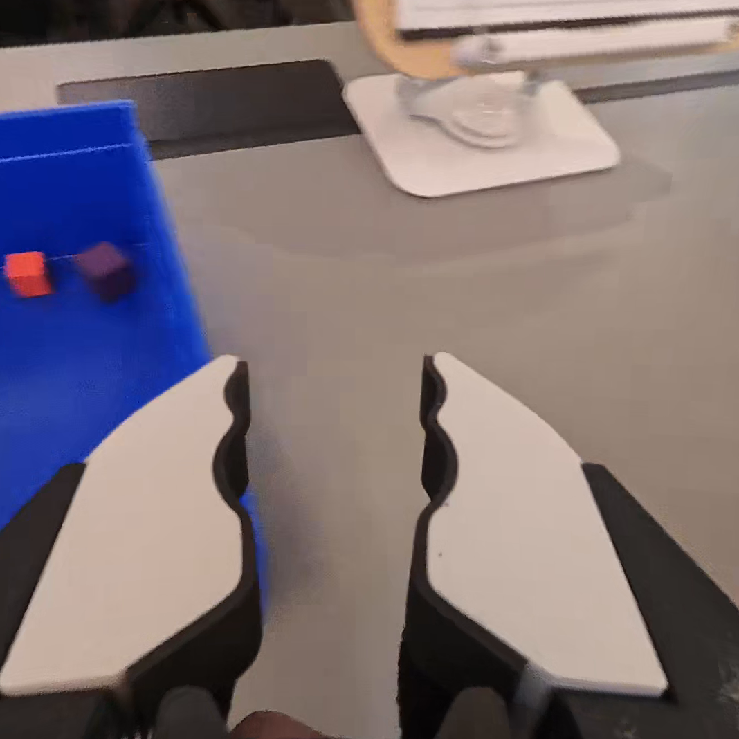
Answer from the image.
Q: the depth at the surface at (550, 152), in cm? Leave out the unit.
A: 52.9
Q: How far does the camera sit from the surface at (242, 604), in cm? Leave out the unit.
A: 6.8
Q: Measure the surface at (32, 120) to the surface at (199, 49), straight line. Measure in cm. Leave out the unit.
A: 28.9
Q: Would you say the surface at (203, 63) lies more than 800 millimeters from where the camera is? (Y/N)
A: N
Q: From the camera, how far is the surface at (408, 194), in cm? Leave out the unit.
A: 47.8
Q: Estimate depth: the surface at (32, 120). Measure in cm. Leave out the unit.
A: 31.9
